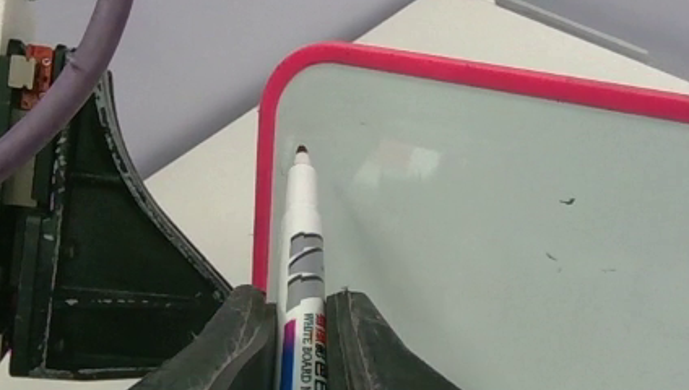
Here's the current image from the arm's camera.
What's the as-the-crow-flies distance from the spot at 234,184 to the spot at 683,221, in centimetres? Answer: 41.6 centimetres
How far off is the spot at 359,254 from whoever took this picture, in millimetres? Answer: 239 millimetres
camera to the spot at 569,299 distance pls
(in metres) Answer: 0.209 metres
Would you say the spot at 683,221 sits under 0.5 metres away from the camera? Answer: Yes
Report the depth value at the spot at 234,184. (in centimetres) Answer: 56.6 centimetres
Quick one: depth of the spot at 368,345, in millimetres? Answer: 105 millimetres
